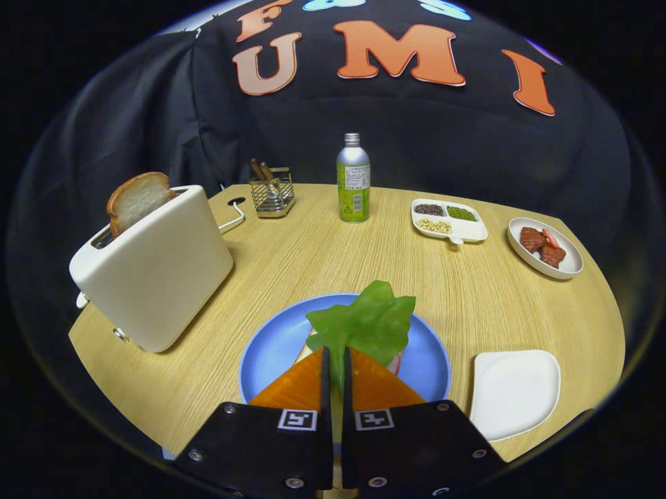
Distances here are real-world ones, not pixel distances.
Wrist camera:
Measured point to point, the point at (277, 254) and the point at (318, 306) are 176 millimetres apart.
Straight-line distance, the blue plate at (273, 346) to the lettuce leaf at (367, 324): 123 millimetres.
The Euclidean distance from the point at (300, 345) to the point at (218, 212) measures 510 millimetres.
